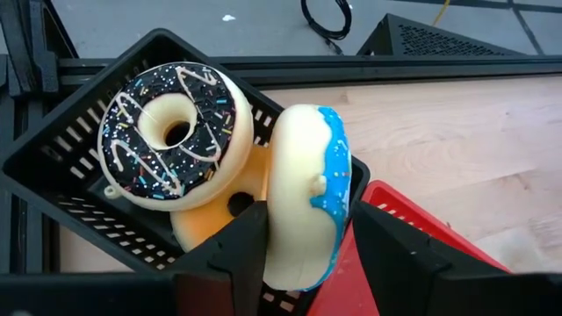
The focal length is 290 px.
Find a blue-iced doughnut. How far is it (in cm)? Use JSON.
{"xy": [307, 197], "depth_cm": 9.1}
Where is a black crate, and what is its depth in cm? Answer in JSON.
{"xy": [61, 167], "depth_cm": 15.1}
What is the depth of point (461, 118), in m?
0.29
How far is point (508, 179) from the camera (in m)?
0.28
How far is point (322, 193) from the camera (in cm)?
9.1
